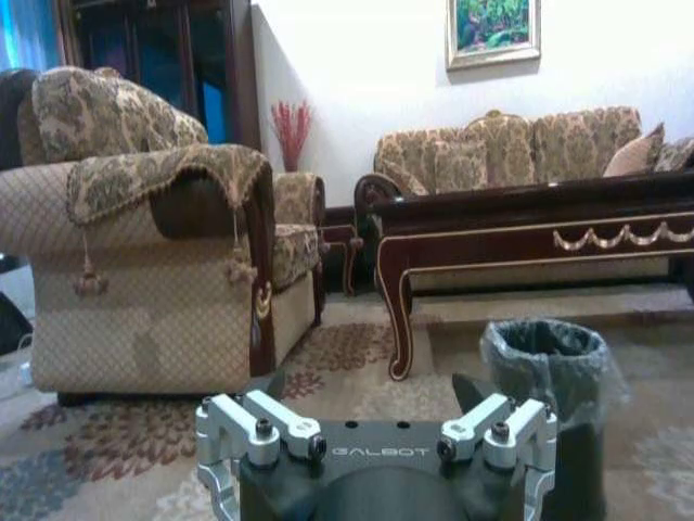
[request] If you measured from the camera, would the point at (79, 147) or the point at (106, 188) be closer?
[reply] the point at (106, 188)
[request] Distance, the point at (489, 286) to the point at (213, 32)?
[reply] about 2.75 meters
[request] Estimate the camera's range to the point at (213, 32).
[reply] about 3.03 meters
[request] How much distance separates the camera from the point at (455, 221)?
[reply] about 1.23 meters
